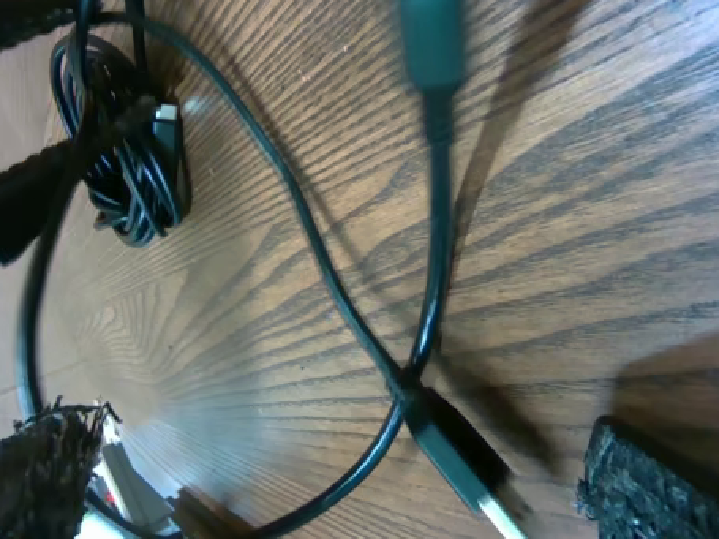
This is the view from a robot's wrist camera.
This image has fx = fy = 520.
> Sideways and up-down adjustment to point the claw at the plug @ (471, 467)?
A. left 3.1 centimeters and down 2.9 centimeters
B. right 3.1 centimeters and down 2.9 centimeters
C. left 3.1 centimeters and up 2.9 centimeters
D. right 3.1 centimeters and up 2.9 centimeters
B
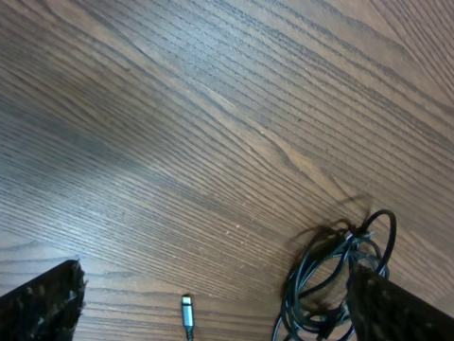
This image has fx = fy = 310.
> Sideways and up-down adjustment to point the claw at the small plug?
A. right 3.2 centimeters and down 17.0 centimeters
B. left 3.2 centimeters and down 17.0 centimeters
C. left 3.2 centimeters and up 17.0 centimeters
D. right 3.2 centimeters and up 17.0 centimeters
B
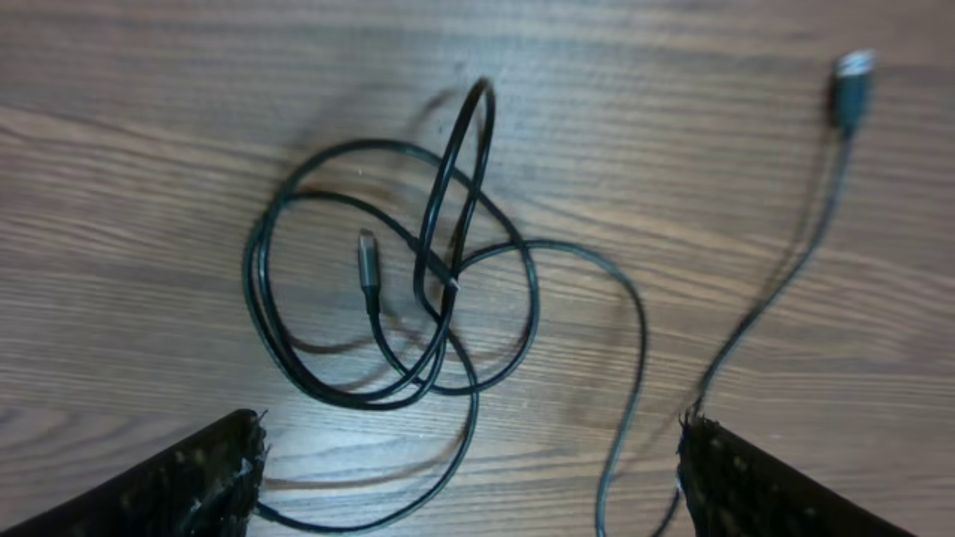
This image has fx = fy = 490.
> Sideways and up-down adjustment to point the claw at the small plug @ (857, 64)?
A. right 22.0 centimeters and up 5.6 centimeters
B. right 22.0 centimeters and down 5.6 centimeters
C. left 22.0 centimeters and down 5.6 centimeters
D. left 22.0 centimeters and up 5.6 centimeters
A
